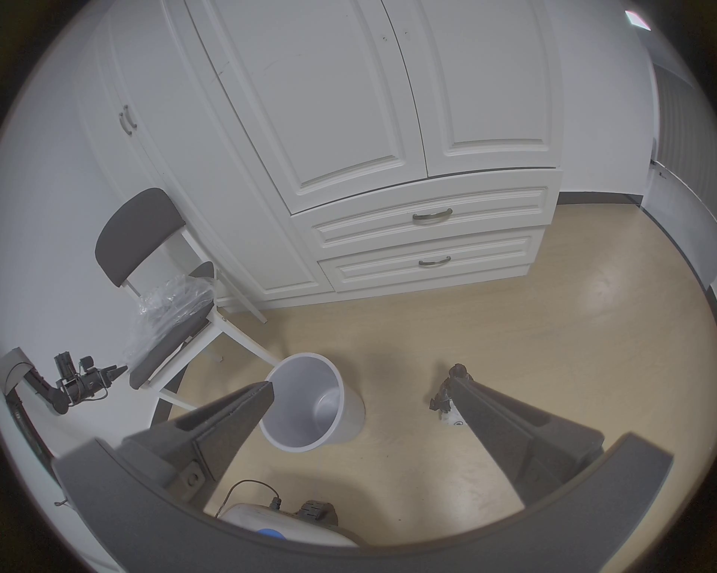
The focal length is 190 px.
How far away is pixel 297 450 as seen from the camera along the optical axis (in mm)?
300

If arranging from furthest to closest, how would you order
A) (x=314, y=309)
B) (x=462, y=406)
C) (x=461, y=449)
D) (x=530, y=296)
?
(x=314, y=309) → (x=530, y=296) → (x=461, y=449) → (x=462, y=406)

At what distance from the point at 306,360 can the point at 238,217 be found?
499mm

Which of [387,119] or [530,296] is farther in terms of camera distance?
[530,296]

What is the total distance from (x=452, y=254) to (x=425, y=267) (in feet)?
0.33

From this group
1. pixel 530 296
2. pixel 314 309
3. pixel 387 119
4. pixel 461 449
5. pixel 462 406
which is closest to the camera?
pixel 462 406

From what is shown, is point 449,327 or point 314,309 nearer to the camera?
point 449,327

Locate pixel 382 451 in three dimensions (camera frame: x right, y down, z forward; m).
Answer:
(0.067, 0.456, 0.436)

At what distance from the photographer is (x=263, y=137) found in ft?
1.23

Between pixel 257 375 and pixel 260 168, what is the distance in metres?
0.77

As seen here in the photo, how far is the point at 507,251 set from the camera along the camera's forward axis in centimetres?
55.8

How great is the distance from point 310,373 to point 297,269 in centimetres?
39.0

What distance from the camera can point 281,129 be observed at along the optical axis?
1.187 ft

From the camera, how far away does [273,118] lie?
339 mm

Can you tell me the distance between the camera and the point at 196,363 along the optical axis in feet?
2.90

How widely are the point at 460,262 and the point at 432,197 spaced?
277 millimetres

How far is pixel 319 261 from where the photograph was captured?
0.68 metres

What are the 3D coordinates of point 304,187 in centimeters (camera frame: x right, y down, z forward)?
(-14.8, -26.9, 48.0)

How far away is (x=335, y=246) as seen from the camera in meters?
0.60

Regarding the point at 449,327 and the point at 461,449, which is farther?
the point at 449,327

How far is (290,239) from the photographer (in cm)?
61.4

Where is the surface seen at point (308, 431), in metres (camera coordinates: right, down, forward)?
(-0.148, 0.426, 0.479)

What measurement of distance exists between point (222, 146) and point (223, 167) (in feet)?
0.20
